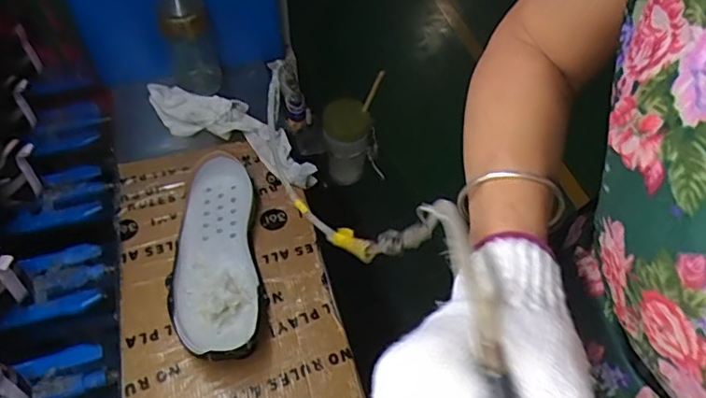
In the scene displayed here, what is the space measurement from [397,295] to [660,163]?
0.587 m

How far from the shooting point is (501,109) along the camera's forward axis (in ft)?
1.142

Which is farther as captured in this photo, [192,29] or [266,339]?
[192,29]

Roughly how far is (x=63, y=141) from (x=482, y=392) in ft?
2.380

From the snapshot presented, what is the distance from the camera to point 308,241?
0.669 metres

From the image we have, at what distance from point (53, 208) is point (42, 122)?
14.5 cm

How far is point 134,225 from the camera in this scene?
664 millimetres

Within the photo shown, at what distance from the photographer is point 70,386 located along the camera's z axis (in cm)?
58.5

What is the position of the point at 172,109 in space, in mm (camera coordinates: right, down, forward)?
(-236, -116, 732)

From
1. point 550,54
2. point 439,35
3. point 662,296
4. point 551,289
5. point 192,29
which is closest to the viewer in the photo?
point 662,296

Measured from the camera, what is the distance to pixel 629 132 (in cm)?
23.3

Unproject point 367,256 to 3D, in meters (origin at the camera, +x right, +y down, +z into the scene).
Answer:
(0.012, 0.050, 0.484)

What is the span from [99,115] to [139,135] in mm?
98

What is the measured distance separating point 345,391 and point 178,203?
0.994ft

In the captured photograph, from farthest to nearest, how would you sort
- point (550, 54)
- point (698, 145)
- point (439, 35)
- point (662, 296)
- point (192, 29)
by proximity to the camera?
1. point (439, 35)
2. point (192, 29)
3. point (550, 54)
4. point (662, 296)
5. point (698, 145)

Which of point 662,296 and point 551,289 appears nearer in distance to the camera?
point 662,296

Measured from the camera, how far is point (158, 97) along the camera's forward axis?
2.403ft

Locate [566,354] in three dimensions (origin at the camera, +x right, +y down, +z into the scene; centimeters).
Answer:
(8.4, 6.1, 22.1)

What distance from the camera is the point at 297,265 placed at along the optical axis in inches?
25.72

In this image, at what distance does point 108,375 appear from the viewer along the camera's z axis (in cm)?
59.7

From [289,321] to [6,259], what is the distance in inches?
11.61

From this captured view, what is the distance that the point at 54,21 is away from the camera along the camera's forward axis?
2.610 feet

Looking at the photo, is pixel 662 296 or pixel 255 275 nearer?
pixel 662 296
